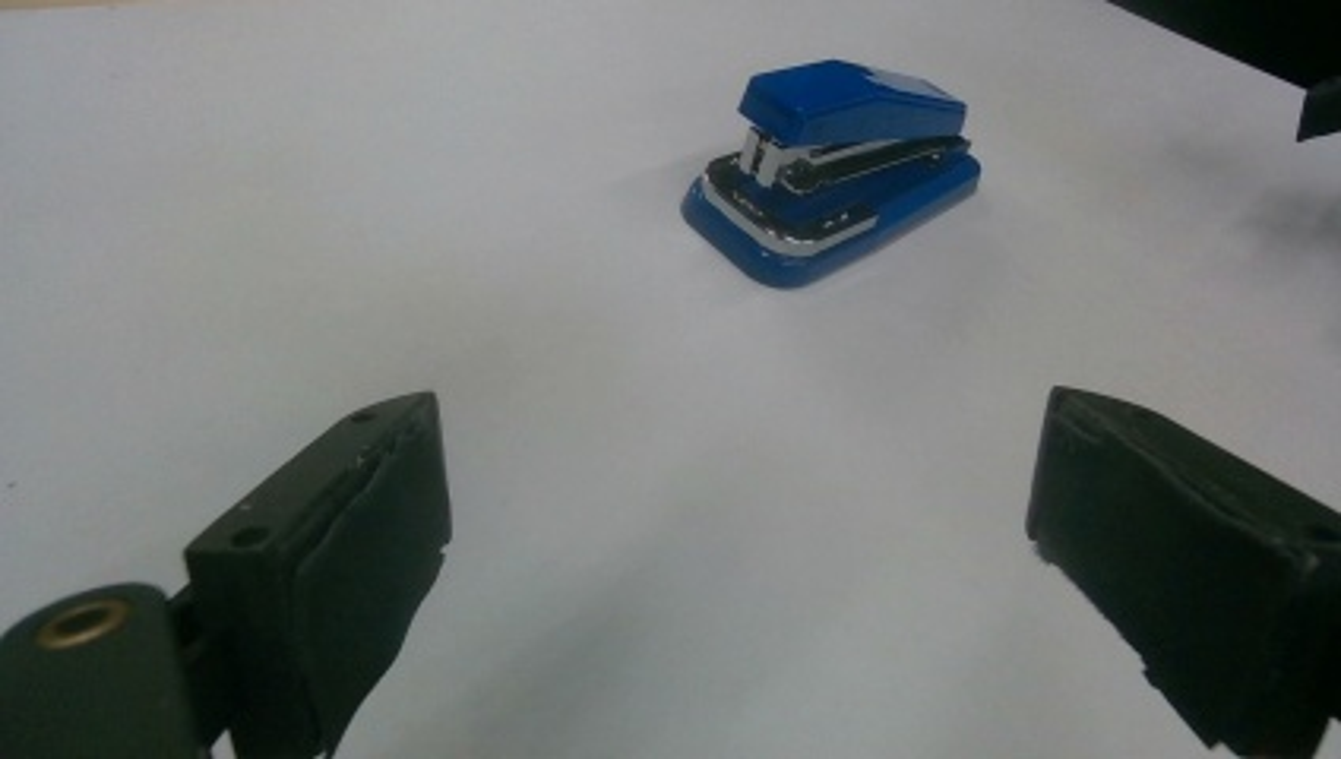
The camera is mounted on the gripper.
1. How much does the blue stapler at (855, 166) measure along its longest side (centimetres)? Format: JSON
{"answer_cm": 10.4}
